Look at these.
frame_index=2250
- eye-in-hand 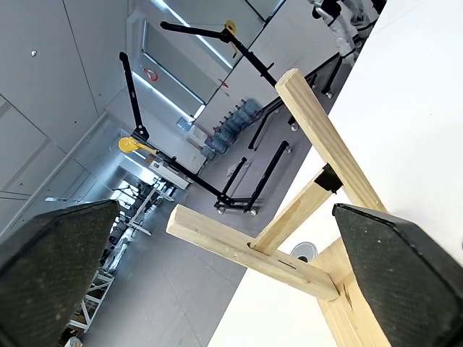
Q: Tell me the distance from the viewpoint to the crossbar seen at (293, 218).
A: Close to 22.8 cm.
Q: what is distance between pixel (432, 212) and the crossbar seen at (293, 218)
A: My estimate is 16.9 cm.
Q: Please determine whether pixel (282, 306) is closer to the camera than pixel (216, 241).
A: Nope.
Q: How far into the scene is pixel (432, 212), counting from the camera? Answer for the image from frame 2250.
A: That's 25.3 cm.
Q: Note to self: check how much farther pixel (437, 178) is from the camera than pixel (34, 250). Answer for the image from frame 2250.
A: by 21.9 cm
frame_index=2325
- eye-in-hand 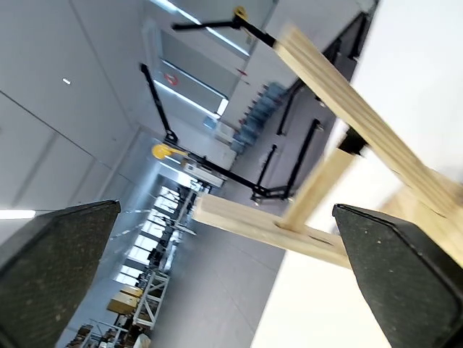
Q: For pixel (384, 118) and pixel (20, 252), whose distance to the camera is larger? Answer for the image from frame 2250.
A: Pixel (384, 118), by depth.
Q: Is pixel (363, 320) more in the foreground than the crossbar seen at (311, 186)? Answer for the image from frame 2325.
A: Nope.
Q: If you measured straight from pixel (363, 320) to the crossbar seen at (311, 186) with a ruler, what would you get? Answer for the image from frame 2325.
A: I'd say 17.8 cm.
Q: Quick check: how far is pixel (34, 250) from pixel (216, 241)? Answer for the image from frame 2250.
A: Close to 17.0 cm.
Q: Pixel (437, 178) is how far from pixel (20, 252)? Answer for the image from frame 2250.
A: approx 37.7 cm
